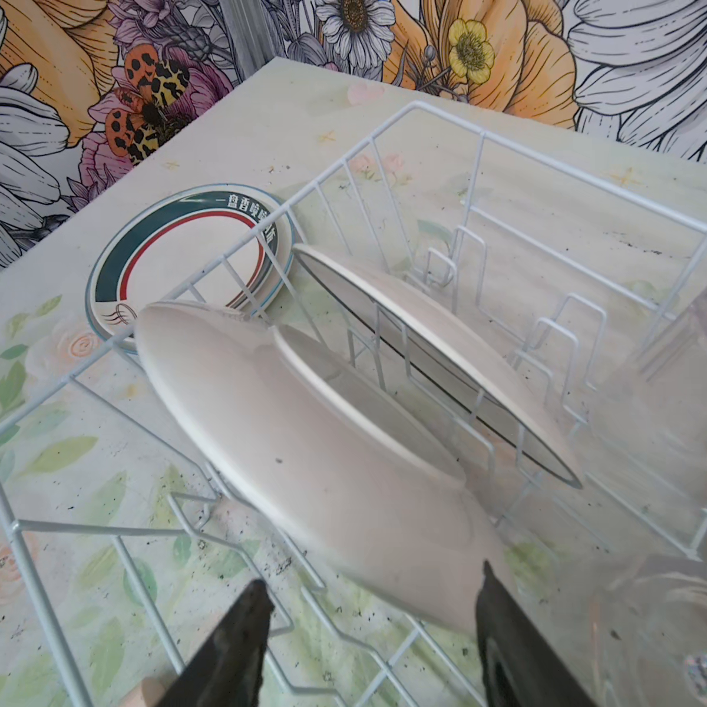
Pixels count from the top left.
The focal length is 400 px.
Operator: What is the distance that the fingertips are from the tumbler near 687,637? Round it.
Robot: 11 cm
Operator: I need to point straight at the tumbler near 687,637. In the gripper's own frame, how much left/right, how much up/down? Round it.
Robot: right: 10 cm, down: 4 cm
